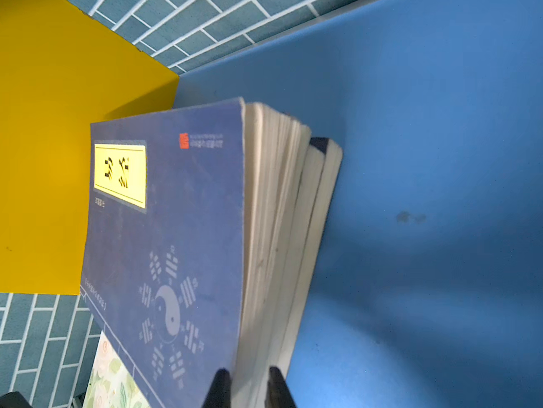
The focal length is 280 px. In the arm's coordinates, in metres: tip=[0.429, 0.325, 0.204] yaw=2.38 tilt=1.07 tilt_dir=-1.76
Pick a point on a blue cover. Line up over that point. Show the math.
Blue cover: pixel (162, 258)
Spot straight below the gripper: (311, 371)
Offset right in the image ≈ -0.046 m
Offset up in the image ≈ 0.046 m
Image right, in the arm's axes = (cos(yaw), sin(yaw)) = (cos(2.38), sin(2.38)) = (-0.724, 0.690)
Image up, in the arm's axes = (-sin(yaw), cos(yaw)) = (-0.690, -0.724)
Move = offset right × image right + offset up × image up = -0.046 × (-0.724, 0.690) + 0.046 × (-0.690, -0.724) = (0.002, -0.065) m
Target = tip + move = (0.429, 0.325) + (0.002, -0.065) = (0.431, 0.260) m
Distance to move = √(0.002² + (-0.065)²) = 0.065 m
Lined up already (within 0.02 m)? 0.065 ≥ 0.02, so no
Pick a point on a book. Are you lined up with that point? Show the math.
Book: pixel (212, 182)
Spot straight below the gripper: (311, 371)
Offset right in the image ≈ 0.003 m
Offset up in the image ≈ 0.064 m
Image right, in the arm's axes = (cos(yaw), sin(yaw)) = (cos(2.38), sin(2.38)) = (-0.724, 0.690)
Image up, in the arm's axes = (-sin(yaw), cos(yaw)) = (-0.690, -0.724)
Move = offset right × image right + offset up × image up = 0.003 × (-0.724, 0.690) + 0.064 × (-0.690, -0.724) = (-0.046, -0.044) m
Target = tip + move = (0.429, 0.325) + (-0.046, -0.044) = (0.383, 0.281) m
Distance to move = √((-0.046)² + (-0.044)²) = 0.064 m
Lined up (within 0.02 m)? 0.064 ≥ 0.02, so no
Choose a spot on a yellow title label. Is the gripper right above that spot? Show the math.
Yellow title label: pixel (120, 161)
Spot straight below the gripper: (311, 371)
Offset right in the image ≈ -0.085 m
Offset up in the image ≈ 0.110 m
Image right, in the arm's axes = (cos(yaw), sin(yaw)) = (cos(2.38), sin(2.38)) = (-0.724, 0.690)
Image up, in the arm's axes = (-sin(yaw), cos(yaw)) = (-0.690, -0.724)
Move = offset right × image right + offset up × image up = -0.085 × (-0.724, 0.690) + 0.110 × (-0.690, -0.724) = (-0.014, -0.138) m
Target = tip + move = (0.429, 0.325) + (-0.014, -0.138) = (0.415, 0.187) m
Distance to move = √((-0.014)² + (-0.138)²) = 0.139 m
Lined up (within 0.02 m)? 0.139 ≥ 0.02, so no
